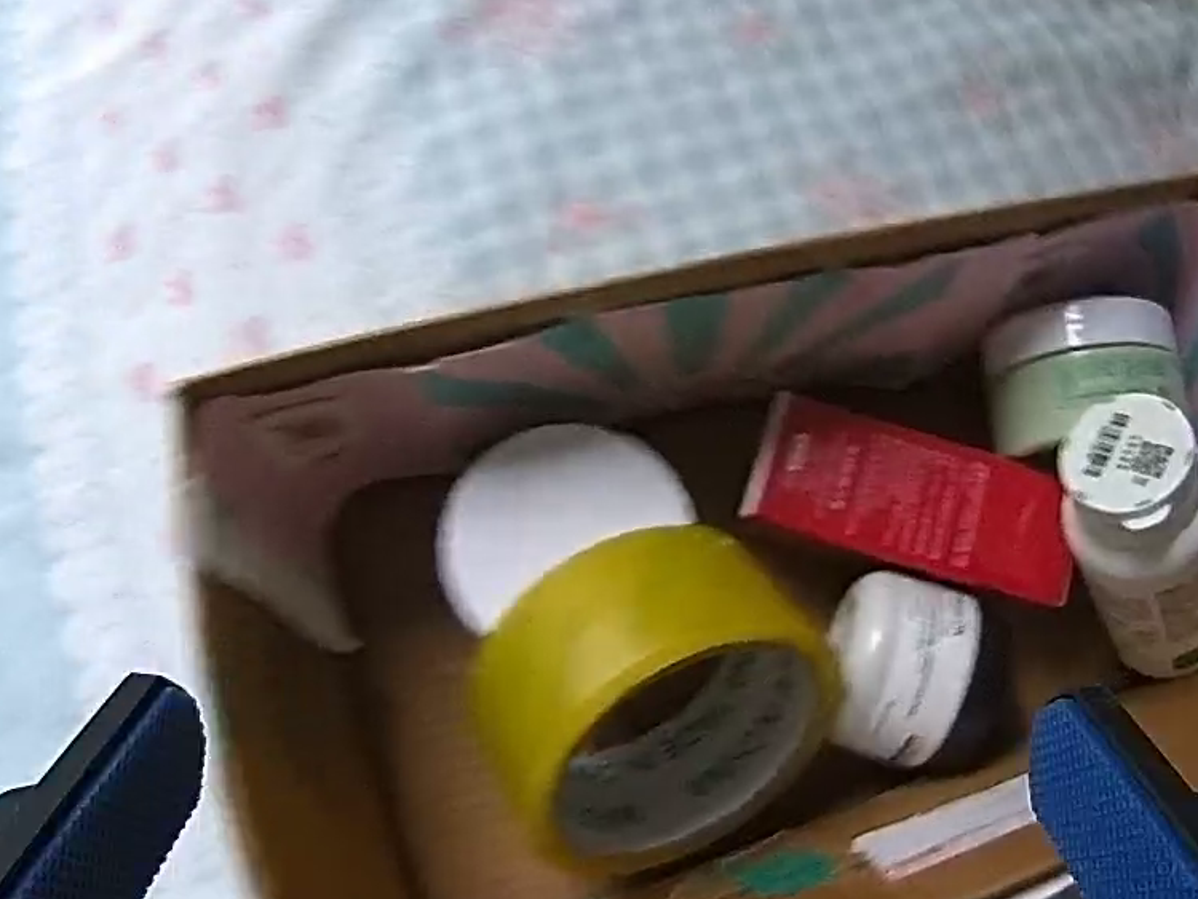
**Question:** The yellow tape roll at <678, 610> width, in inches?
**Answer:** 3.6 in

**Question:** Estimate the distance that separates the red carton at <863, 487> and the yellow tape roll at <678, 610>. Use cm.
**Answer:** 8.4 cm

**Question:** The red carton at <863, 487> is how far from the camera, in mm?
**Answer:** 294 mm

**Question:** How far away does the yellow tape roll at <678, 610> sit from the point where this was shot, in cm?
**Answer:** 24.2 cm

